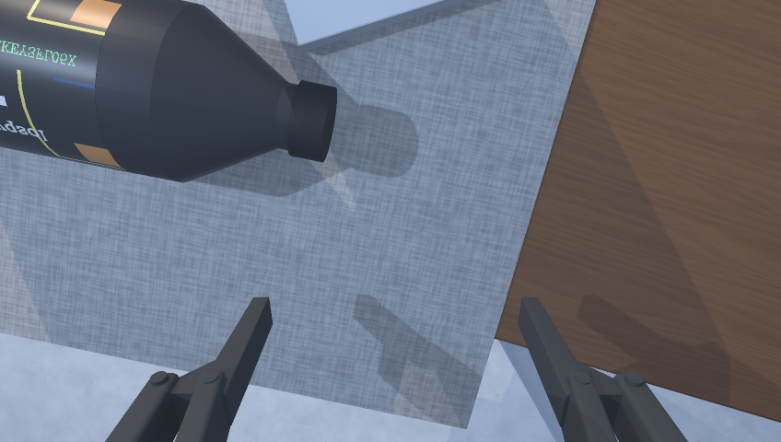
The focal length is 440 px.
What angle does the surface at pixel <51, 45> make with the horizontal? approximately 10°
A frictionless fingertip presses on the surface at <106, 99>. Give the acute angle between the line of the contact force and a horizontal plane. approximately 80°
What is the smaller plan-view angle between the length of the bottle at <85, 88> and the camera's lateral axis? approximately 11°
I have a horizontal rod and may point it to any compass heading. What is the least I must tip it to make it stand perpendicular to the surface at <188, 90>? approximately 59°
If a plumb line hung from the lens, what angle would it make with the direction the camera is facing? approximately 11°
